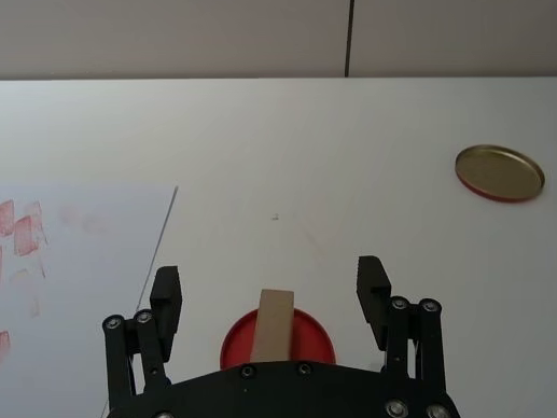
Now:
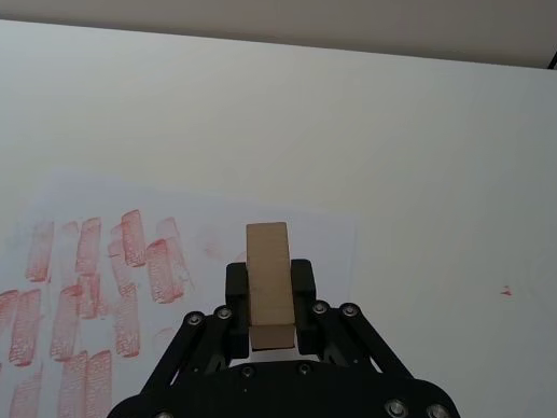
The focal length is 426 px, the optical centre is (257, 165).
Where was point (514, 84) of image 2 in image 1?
[309, 88]
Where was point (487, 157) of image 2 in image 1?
[279, 137]
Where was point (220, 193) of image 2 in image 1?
[77, 181]
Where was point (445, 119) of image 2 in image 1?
[254, 116]
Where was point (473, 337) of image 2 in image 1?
[246, 248]
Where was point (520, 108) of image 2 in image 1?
[309, 103]
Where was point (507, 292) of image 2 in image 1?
[276, 218]
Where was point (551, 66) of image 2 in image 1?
[343, 76]
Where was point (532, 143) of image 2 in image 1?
[313, 125]
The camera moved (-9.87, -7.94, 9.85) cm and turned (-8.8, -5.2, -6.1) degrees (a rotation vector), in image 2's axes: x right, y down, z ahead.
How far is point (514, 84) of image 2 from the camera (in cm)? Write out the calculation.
In image 1: (309, 88)
Lens distortion: small
Without the rotation = (309, 88) rotated by (8.8, 5.2, 6.1) degrees = (364, 25)
Parallax in x = 364 - 514 = -150 px
Pixels from centre = 364 - 257 = 107 px
Depth = (focal length * move right - pixels from centre * move ahead) / parallax = (426 * (-9.87) - 107 * 9.85) / (-150) = (-4204.62 - 1053.95) / (-150) = -5258.57 / (-150) = 35.1 cm
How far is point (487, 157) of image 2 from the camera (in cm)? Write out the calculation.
In image 1: (279, 137)
Lens distortion: small
Without the rotation = (279, 137) rotated by (8.8, 5.2, 6.1) degrees = (325, 74)
Parallax in x = 325 - 487 = -162 px
Pixels from centre = 325 - 257 = 68 px
Depth = (focal length * move right - pixels from centre * move ahead) / parallax = (426 * (-9.87) - 68 * 9.85) / (-162) = (-4204.62 - 669.8) / (-162) = -4874.42 / (-162) = 30.1 cm
